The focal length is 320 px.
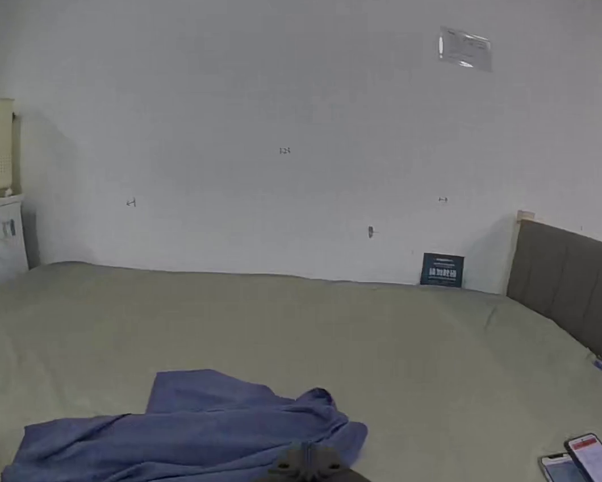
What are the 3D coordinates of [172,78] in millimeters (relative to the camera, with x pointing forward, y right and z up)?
(1143, -503, 663)

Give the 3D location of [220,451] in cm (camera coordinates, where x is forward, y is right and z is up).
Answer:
(32.3, -10.1, -24.7)

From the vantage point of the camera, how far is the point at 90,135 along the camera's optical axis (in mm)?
1201

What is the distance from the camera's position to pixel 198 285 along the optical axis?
1.027 m

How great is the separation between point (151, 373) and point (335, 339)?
0.398 meters

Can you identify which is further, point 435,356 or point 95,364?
point 435,356

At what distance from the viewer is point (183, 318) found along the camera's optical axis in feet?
2.511

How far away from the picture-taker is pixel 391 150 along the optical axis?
114.8cm

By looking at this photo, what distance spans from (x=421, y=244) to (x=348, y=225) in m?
0.293

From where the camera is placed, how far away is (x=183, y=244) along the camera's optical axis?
4.109 ft

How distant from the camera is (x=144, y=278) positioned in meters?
1.083

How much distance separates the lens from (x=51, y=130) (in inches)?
47.46

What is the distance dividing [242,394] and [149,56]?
132.9cm

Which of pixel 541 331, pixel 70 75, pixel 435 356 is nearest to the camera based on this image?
pixel 435 356

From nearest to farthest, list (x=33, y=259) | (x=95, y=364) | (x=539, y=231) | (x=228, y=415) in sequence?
(x=228, y=415)
(x=95, y=364)
(x=539, y=231)
(x=33, y=259)

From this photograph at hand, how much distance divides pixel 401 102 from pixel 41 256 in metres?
1.776

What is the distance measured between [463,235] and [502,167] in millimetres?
328

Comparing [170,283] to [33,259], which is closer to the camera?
[170,283]

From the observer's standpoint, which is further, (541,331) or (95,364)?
(541,331)

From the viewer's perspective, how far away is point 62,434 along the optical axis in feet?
1.041

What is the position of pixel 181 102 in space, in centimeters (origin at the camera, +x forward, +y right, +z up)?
(115.9, -46.1, 55.8)

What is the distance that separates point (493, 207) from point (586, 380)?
82.2 cm

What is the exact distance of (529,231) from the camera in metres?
1.005
